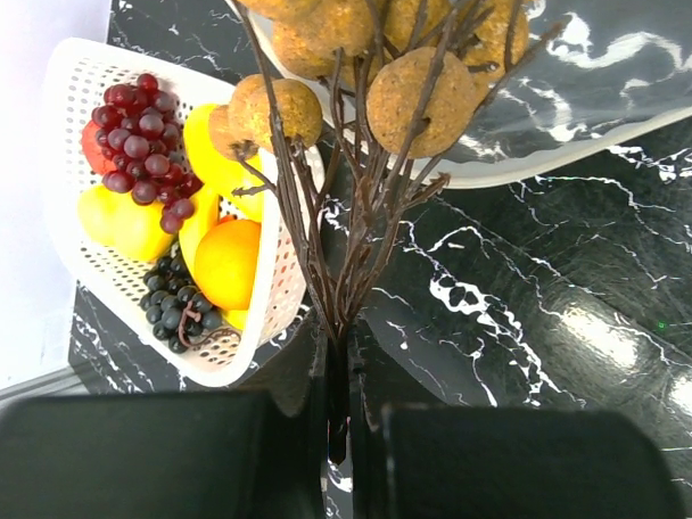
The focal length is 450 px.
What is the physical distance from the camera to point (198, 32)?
432 millimetres

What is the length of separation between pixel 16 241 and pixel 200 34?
0.401 m

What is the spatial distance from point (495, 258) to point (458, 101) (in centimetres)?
20.4

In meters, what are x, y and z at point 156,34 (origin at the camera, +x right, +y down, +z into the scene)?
(-0.204, -0.242, 0.474)

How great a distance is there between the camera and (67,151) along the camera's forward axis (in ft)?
1.605

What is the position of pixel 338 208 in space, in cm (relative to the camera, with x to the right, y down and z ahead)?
(-0.6, -4.1, 36.2)

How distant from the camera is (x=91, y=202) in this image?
1.548 feet

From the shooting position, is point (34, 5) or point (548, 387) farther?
point (34, 5)

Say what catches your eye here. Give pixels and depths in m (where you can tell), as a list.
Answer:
- tan grapes (413, 91): 0.102 m
- strawberry (93, 154): 0.460 m
- white basket (276, 311)
- orange (227, 262): 0.348 m

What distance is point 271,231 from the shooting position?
28.9 cm

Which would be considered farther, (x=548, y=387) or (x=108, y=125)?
(x=108, y=125)

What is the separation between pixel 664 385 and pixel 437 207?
0.557 feet

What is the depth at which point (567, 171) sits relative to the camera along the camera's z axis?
25.8 cm

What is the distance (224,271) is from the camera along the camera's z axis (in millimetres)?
348

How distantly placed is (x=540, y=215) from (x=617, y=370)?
0.102 metres

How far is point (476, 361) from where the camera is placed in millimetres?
311

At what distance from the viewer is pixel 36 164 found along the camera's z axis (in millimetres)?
563

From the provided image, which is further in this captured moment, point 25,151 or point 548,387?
point 25,151
